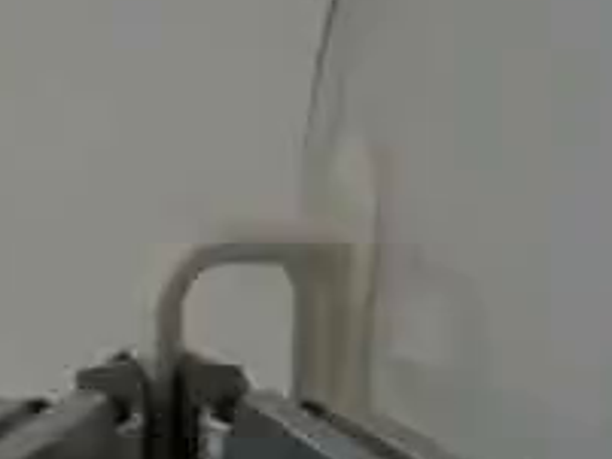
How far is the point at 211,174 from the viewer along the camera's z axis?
0.547 metres

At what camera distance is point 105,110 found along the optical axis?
53.8 cm

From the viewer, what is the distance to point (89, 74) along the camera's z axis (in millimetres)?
533

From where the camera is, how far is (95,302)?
559 mm

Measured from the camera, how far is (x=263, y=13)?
531 mm

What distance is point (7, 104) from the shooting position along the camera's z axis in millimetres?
534

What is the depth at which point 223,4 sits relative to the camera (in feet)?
1.737

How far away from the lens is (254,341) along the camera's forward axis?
568 mm
